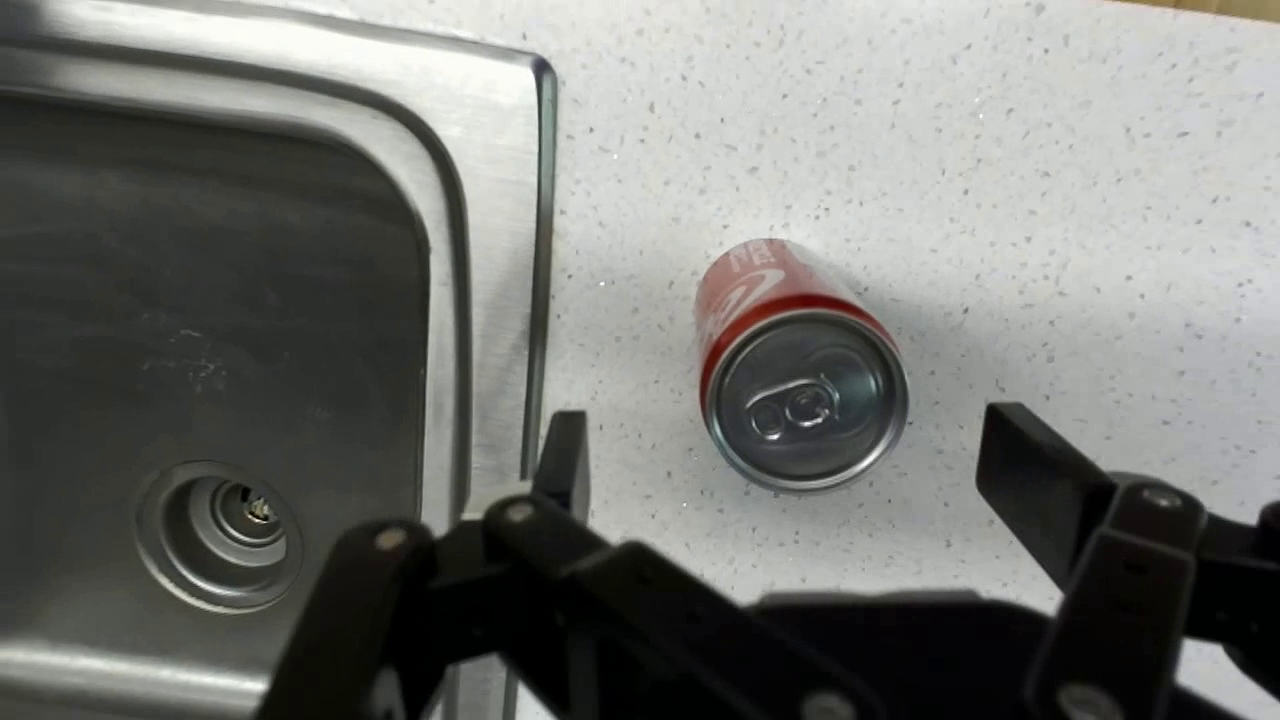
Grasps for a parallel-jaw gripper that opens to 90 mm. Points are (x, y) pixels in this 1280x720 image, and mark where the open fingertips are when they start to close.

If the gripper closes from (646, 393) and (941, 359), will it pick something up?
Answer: Yes

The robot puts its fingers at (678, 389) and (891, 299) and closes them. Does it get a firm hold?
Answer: Yes

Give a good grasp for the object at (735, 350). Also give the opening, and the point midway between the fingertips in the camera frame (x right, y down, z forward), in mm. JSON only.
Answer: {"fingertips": [[673, 408], [912, 315]], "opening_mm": 77, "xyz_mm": [43, 4, 223]}

